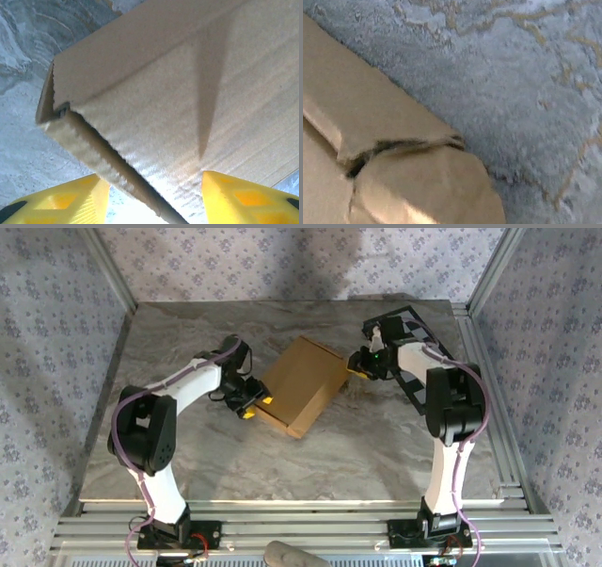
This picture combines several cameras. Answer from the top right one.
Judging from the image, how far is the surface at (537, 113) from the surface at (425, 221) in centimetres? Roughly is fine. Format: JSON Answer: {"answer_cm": 5}
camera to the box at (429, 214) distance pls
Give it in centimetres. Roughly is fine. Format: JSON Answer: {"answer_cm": 10}
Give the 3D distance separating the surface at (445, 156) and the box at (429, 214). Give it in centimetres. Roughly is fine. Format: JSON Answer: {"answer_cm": 2}
